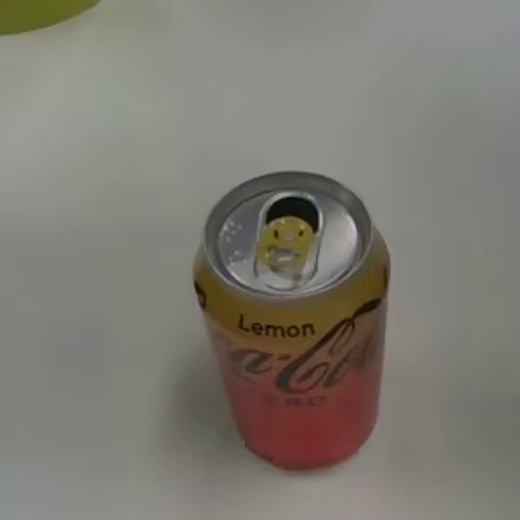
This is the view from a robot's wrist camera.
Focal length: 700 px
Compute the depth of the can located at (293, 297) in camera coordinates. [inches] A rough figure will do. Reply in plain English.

The distance from the camera to the can located at (293, 297) is 8 inches.

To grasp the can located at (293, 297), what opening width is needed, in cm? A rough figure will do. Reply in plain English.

Measured across, the can located at (293, 297) comes to 6 centimeters.

